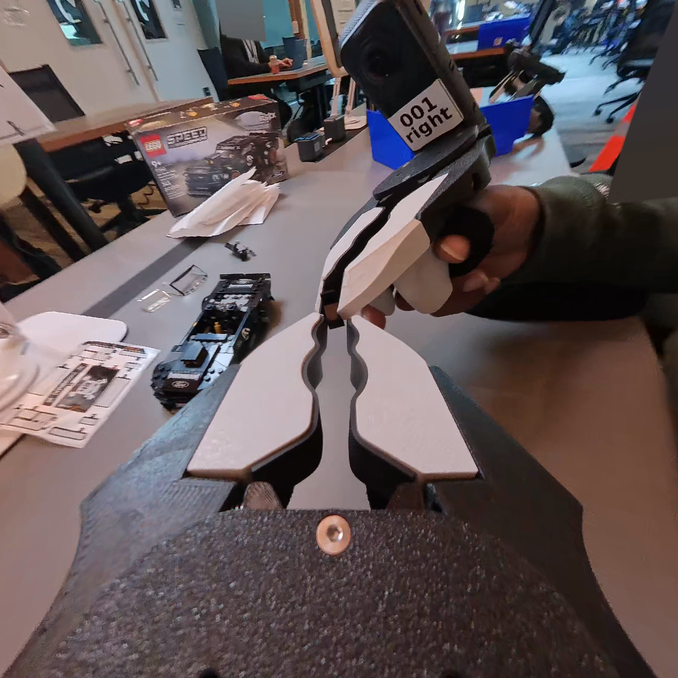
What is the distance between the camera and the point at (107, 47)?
366.1 cm
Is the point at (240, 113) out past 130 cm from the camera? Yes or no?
no
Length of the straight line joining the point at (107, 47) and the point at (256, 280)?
573.5 cm
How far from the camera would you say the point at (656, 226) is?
21.1 cm
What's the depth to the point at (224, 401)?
8.0 cm
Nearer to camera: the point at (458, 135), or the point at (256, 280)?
the point at (458, 135)
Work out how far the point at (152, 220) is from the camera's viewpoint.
57.2 cm
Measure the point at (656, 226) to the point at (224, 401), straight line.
31.5 cm
